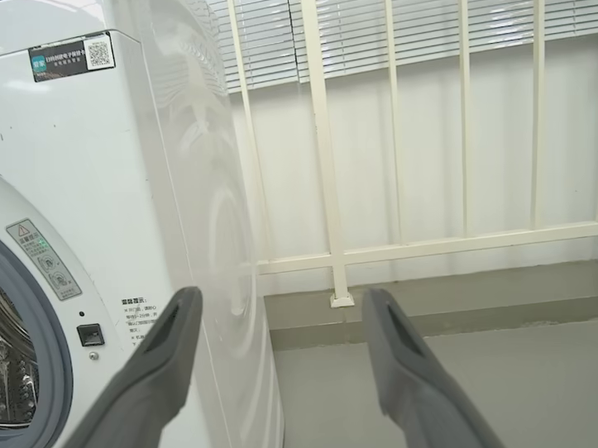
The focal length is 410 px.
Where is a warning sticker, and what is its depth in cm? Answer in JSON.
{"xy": [25, 232], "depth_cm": 35.6}
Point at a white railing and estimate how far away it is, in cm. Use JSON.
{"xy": [348, 257], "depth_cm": 127.2}
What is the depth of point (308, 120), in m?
1.288
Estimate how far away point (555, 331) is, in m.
1.078
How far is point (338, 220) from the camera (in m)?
1.230
